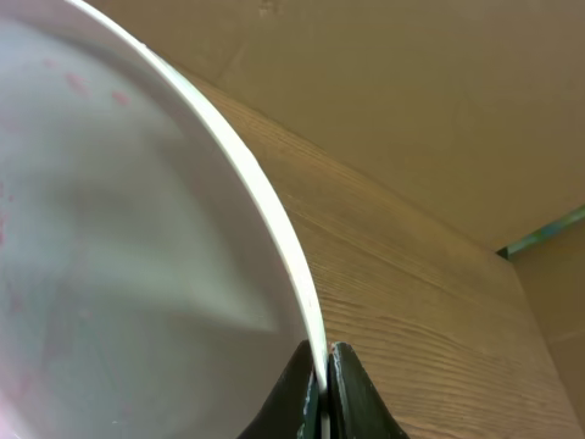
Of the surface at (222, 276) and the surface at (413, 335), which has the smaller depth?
surface at (222, 276)
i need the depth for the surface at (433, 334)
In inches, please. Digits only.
20.2
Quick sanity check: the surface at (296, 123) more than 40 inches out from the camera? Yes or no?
No.
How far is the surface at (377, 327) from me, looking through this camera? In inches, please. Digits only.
17.9
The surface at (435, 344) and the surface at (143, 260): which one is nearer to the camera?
surface at (143, 260)
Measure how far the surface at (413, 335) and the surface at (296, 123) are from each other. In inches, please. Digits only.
13.1
